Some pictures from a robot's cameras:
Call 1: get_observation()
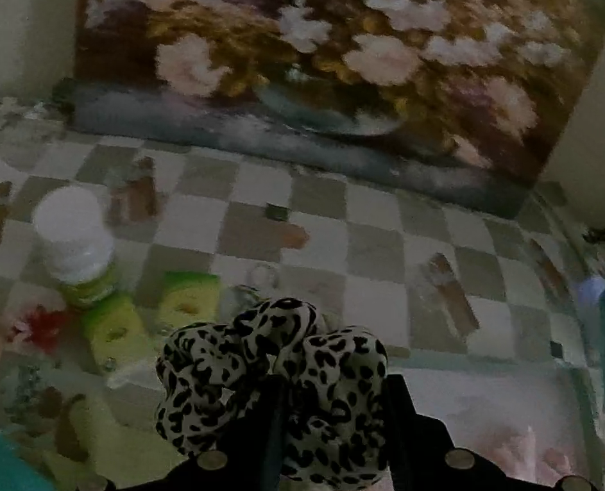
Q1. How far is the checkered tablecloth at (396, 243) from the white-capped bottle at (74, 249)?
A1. Roughly 0.307 metres

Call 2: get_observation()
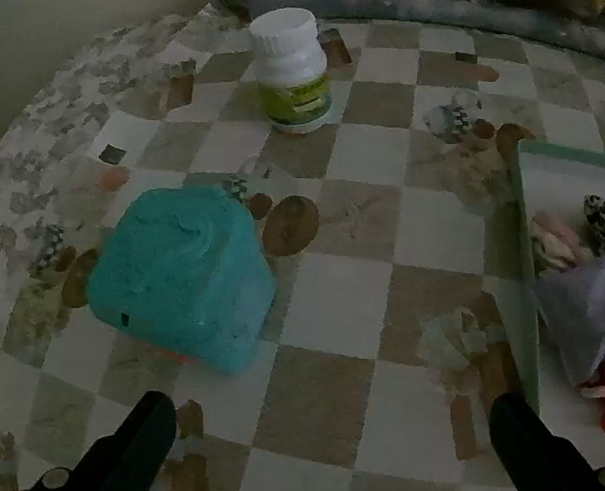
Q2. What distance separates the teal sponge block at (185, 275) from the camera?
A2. Roughly 0.177 metres

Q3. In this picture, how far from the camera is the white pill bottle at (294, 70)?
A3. Roughly 0.282 metres

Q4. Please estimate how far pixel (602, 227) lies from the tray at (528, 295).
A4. Roughly 0.070 metres

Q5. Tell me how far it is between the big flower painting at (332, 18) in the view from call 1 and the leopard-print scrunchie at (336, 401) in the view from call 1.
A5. Roughly 0.375 metres

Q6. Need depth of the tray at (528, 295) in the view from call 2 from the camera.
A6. Roughly 0.213 metres

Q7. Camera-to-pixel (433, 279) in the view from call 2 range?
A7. Roughly 0.247 metres

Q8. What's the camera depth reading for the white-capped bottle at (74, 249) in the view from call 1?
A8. Roughly 0.236 metres

